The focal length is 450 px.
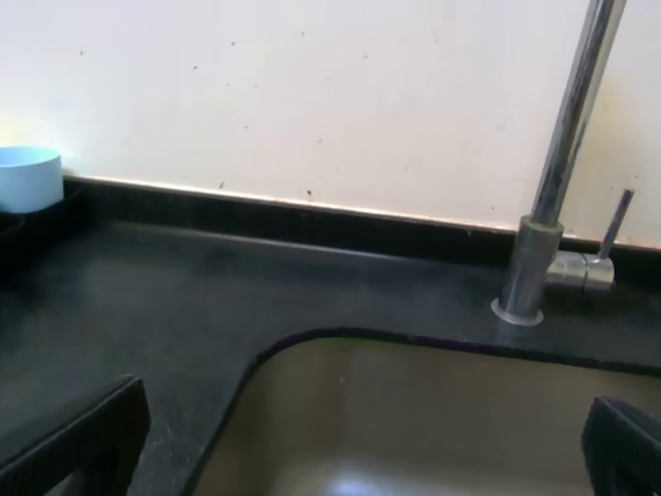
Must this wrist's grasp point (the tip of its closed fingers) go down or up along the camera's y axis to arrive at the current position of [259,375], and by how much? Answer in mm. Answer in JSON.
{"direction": "down", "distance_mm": 58}

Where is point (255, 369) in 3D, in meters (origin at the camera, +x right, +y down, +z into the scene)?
(-0.053, 0.088, 0.330)

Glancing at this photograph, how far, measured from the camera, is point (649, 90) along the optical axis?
0.413m

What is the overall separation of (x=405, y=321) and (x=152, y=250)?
277mm

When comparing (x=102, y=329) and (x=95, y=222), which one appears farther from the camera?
(x=95, y=222)

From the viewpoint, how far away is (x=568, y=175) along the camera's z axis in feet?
1.160

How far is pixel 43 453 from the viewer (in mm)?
71

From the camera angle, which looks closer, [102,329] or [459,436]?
[459,436]

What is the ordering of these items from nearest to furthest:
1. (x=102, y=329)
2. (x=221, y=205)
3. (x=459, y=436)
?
(x=459, y=436) → (x=102, y=329) → (x=221, y=205)

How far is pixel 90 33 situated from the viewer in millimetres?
472

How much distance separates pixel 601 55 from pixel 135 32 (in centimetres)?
42.5

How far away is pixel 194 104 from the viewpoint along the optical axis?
0.486m

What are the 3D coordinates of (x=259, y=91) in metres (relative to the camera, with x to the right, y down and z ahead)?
(-0.072, -0.160, 0.470)

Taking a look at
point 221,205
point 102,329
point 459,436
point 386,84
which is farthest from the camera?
point 221,205

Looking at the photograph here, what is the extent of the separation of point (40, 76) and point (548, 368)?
0.578m

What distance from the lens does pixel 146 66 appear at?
47.7cm

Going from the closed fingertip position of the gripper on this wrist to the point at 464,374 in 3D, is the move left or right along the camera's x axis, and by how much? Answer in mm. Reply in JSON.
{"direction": "right", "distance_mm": 98}

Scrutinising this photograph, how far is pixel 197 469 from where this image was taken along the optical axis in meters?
0.256

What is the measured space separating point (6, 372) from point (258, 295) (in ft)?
0.619

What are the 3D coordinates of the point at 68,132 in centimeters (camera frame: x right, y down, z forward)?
(-29.1, -12.8, 52.5)

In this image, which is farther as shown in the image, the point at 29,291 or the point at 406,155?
the point at 406,155

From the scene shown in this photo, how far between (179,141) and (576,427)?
1.519 feet

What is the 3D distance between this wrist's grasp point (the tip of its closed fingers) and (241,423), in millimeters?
223

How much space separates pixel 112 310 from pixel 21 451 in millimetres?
354

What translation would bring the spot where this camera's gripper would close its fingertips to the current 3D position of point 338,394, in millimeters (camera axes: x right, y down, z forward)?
(-2, 70, 227)

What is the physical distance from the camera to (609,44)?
1.030 ft

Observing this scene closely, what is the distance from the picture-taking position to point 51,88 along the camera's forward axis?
19.89 inches
